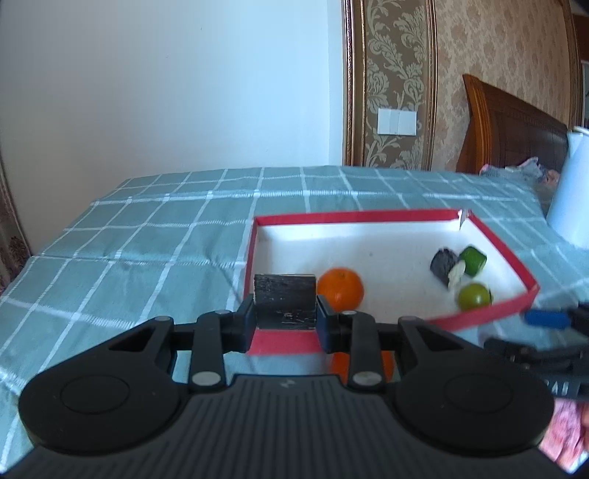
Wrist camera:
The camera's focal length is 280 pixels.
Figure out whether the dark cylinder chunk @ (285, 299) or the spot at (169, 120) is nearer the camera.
In the depth comparison of the spot at (169, 120) and the dark cylinder chunk @ (285, 299), the closer one is the dark cylinder chunk @ (285, 299).
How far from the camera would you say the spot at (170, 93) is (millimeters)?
The spot at (170, 93) sits 682 millimeters from the camera.
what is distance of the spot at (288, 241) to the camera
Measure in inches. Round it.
Relative to the camera, the spot at (288, 241) sits at a depth of 14 inches.
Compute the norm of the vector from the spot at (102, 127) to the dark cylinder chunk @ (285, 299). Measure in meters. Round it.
The spot at (102, 127) and the dark cylinder chunk @ (285, 299) sit about 0.85 meters from each other.
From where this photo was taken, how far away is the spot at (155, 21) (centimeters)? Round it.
Looking through the camera, the spot at (155, 21) is about 56 centimeters away.
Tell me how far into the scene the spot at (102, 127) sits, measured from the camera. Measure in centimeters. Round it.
In this image, the depth of the spot at (102, 127) is roughly 66 centimeters.
